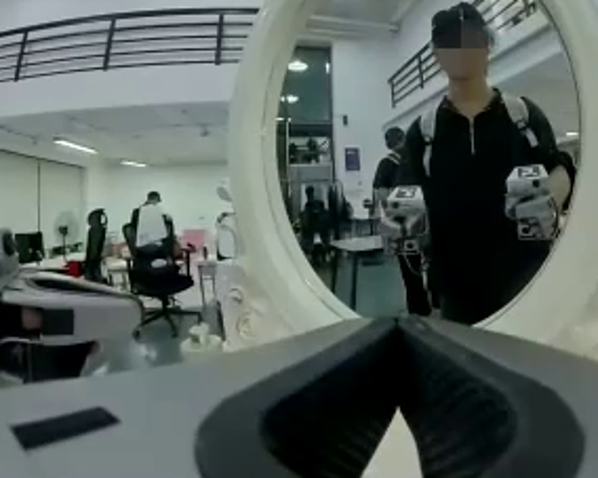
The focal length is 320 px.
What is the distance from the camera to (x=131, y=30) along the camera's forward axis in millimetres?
3686

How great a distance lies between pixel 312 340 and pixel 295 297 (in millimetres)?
374

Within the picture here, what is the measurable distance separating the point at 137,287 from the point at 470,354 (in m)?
3.71

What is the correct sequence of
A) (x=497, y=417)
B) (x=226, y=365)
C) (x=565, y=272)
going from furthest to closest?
(x=565, y=272) > (x=226, y=365) > (x=497, y=417)

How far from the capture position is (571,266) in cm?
23.3

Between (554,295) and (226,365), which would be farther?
(554,295)

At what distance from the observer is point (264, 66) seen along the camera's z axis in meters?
0.49

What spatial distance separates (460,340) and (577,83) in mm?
300

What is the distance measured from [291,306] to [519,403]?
426mm

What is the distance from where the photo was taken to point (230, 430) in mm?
63

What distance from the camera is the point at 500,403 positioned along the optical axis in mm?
60

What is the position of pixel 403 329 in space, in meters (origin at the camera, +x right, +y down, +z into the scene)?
(0.032, 0.030, 0.101)

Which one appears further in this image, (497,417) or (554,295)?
(554,295)

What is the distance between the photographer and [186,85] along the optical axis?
373.6 centimetres

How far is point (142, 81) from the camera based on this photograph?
374.6 cm

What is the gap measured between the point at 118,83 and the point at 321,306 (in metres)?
4.52

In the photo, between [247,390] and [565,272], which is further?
[565,272]

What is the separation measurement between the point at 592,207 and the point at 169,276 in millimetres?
3501

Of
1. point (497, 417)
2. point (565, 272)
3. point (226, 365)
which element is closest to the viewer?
point (497, 417)

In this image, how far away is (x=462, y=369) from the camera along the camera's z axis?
73mm

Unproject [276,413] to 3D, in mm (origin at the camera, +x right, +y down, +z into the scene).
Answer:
(-6, 38, 71)

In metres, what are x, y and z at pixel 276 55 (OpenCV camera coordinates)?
(-0.050, -0.296, 0.481)

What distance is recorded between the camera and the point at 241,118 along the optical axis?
511 mm
